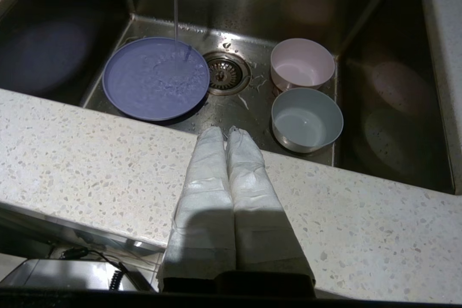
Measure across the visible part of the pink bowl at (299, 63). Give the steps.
True size ≈ 12.1 cm
Opposite edges: (271, 65), (334, 61)
Size in the image = √((334 - 271)² + (65 - 61)²) = 63 px
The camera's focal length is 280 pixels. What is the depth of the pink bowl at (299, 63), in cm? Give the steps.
Distance = focal length · true size / size in the image = 280 · 12.1 / 63 = 53.8 cm
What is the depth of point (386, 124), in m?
0.38
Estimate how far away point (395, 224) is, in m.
0.21
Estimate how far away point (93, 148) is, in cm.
24.3
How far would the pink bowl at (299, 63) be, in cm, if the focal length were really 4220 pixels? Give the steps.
Distance = focal length · true size / size in the image = 4220 · 12.1 / 63 = 810.5 cm
